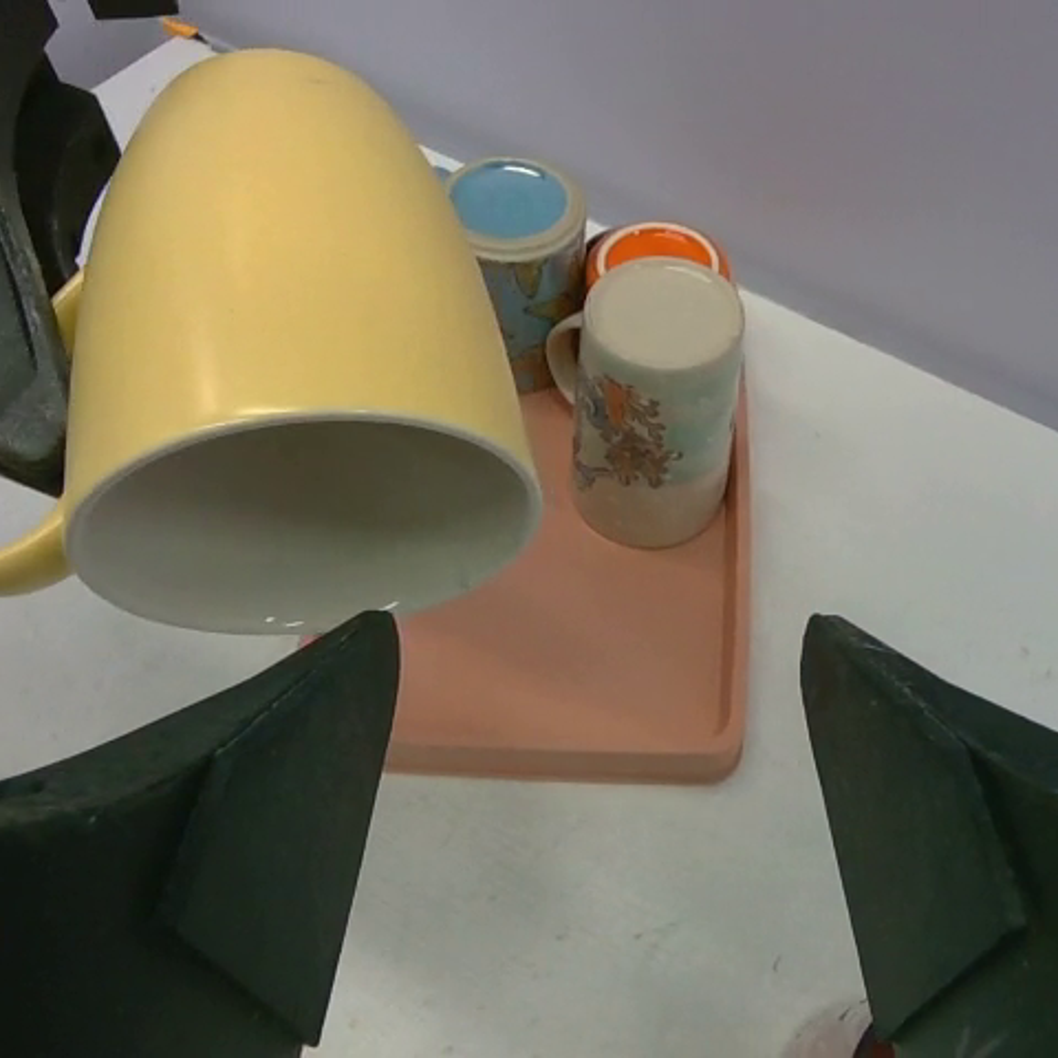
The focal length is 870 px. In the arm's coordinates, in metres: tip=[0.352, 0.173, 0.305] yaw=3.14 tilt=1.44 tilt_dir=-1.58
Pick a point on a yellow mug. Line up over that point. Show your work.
Yellow mug: at (283, 329)
Where the gripper would land: (584, 915)
Error right in the image ≈ -0.050 m
Error up in the image ≈ 0.034 m
Image right, in the arm's axes = (cos(yaw), sin(yaw)) = (cos(3.14), sin(3.14)) = (-1.000, 0.002)
Image up, in the arm's axes = (-sin(yaw), cos(yaw)) = (-0.002, -1.000)
Move = error right × image right + error up × image up = -0.050 × (-1.000, 0.002) + 0.034 × (-0.002, -1.000) = (0.050, -0.034) m
Target = tip + move = (0.352, 0.173) + (0.050, -0.034) = (0.402, 0.139) m
Length of the move = √(0.050² + (-0.034)²) = 0.060 m
Lined up before moving (within 0.02 m)? 0.060 ≥ 0.02, so no
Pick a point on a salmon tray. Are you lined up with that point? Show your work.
Salmon tray: at (598, 695)
Where the gripper would land: (584, 915)
Error right in the image ≈ 0.005 m
Error up in the image ≈ 0.104 m
Image right, in the arm's axes = (cos(yaw), sin(yaw)) = (cos(3.14), sin(3.14)) = (-1.000, 0.002)
Image up, in the arm's axes = (-sin(yaw), cos(yaw)) = (-0.002, -1.000)
Move = error right × image right + error up × image up = 0.005 × (-1.000, 0.002) + 0.104 × (-0.002, -1.000) = (-0.005, -0.104) m
Target = tip + move = (0.352, 0.173) + (-0.005, -0.104) = (0.347, 0.069) m
Length of the move = √((-0.005)² + (-0.104)²) = 0.104 m
Lined up (within 0.02 m)? 0.104 ≥ 0.02, so no
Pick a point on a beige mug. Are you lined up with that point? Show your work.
Beige mug: at (655, 419)
Where the gripper would land: (584, 915)
Error right in the image ≈ 0.028 m
Error up in the image ≈ 0.191 m
Image right, in the arm's axes = (cos(yaw), sin(yaw)) = (cos(3.14), sin(3.14)) = (-1.000, 0.002)
Image up, in the arm's axes = (-sin(yaw), cos(yaw)) = (-0.002, -1.000)
Move = error right × image right + error up × image up = 0.028 × (-1.000, 0.002) + 0.191 × (-0.002, -1.000) = (-0.028, -0.191) m
Target = tip + move = (0.352, 0.173) + (-0.028, -0.191) = (0.324, -0.018) m
Length of the move = √((-0.028)² + (-0.191)²) = 0.193 m
Lined up (within 0.02 m)? 0.193 ≥ 0.02, so no
